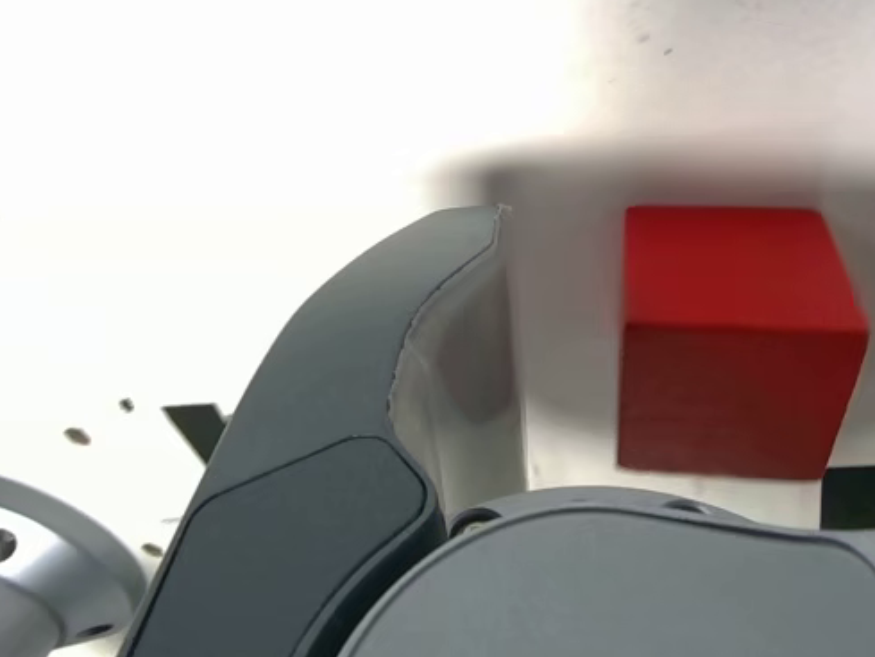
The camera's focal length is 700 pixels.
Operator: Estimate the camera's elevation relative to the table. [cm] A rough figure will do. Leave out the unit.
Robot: 13
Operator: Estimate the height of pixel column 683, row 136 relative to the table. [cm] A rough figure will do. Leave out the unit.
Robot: 0
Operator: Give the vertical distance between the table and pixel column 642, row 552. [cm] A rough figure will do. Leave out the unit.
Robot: 10
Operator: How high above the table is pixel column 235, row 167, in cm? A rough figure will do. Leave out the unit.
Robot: 0
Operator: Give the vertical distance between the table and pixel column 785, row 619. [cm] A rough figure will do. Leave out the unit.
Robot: 10
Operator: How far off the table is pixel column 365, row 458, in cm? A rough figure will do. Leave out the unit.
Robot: 9
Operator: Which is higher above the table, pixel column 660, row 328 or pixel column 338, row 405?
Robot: pixel column 338, row 405
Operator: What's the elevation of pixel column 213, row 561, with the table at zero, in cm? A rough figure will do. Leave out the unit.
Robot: 10
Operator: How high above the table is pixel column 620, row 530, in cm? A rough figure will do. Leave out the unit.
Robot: 10
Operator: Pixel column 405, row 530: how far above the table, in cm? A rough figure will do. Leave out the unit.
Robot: 10
